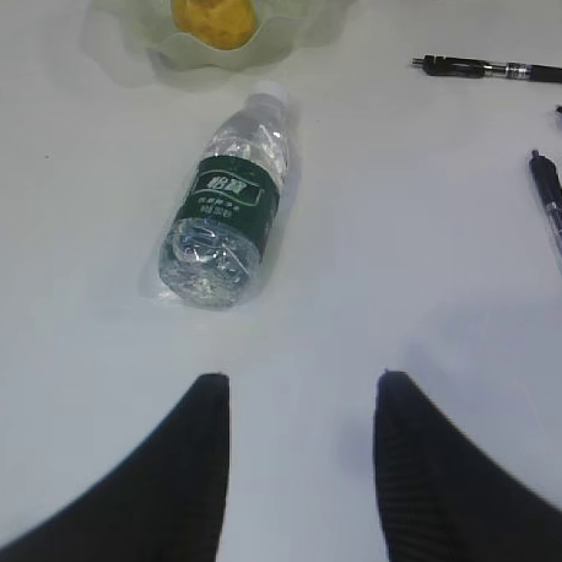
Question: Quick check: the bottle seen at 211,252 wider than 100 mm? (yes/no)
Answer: no

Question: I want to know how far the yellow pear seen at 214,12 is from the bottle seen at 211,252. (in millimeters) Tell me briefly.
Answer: Straight-line distance, the yellow pear seen at 214,12 to the bottle seen at 211,252: 239 mm.

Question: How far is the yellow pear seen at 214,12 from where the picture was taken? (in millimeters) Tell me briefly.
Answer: The estimated depth of the yellow pear seen at 214,12 from the camera is 496 mm.

